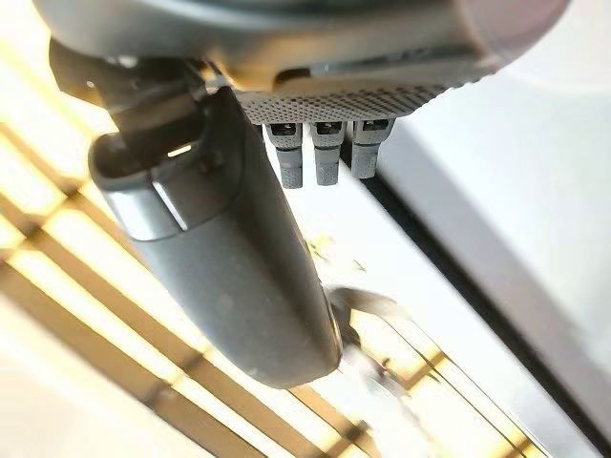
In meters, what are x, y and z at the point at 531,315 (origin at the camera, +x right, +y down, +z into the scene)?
(0.210, 0.071, 0.267)

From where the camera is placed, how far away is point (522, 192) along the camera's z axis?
0.877 ft

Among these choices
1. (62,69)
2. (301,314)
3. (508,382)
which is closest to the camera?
(62,69)

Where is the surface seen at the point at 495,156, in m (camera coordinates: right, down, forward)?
(0.174, -0.076, 0.263)

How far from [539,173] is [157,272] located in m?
0.335

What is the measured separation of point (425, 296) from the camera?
0.784 feet

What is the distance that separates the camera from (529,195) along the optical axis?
26.8 centimetres

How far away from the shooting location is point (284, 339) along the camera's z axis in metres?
0.074

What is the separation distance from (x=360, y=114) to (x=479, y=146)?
0.221 m

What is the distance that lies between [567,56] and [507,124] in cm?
9.7

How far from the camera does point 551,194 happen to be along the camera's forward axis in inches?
10.70

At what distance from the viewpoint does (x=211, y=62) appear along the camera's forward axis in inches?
1.96

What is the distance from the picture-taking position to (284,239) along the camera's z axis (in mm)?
63

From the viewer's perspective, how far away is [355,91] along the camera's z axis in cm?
7.1

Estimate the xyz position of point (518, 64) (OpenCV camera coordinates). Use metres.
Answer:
(0.197, -0.161, 0.263)

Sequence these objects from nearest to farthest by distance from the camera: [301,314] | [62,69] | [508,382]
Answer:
[62,69]
[301,314]
[508,382]

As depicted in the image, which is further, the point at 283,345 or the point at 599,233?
the point at 599,233

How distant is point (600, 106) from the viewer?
0.278 m

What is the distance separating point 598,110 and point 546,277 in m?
0.174

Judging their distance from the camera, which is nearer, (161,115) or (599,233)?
(161,115)

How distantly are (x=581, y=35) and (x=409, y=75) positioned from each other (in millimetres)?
364

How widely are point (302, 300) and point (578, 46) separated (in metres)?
0.390

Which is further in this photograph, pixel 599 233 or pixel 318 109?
pixel 599 233
